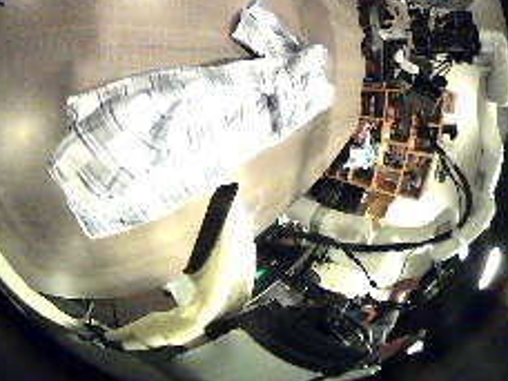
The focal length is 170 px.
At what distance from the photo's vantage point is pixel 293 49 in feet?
0.849

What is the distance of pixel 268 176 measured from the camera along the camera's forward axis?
0.393 metres

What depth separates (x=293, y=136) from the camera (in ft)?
1.294

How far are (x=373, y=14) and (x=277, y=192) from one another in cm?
266.4

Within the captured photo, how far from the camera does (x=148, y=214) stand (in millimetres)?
208

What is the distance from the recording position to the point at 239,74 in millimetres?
187

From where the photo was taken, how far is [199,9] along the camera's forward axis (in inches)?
4.89

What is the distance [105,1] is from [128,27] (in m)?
0.047

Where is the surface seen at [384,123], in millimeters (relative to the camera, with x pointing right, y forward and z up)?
(1710, 1790, 637)

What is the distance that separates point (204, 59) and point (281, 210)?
0.433 metres

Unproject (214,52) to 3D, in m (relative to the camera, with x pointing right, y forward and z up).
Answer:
(-0.056, 0.175, 0.185)

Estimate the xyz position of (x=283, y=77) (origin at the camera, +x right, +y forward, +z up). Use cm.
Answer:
(5.2, 22.2, 17.1)

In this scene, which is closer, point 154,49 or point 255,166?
point 154,49

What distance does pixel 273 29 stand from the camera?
8.10 inches

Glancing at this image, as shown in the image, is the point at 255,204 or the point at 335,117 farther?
the point at 335,117

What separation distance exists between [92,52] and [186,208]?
25.7 centimetres

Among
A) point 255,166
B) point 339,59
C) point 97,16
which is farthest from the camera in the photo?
point 339,59

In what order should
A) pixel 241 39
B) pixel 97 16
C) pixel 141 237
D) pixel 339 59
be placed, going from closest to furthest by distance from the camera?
1. pixel 97 16
2. pixel 241 39
3. pixel 141 237
4. pixel 339 59

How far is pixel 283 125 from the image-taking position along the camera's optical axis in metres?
0.282

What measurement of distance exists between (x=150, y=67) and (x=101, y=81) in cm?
6.2

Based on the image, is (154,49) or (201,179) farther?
(201,179)

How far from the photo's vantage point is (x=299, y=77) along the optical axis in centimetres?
23.0

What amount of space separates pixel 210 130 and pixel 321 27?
0.455 meters
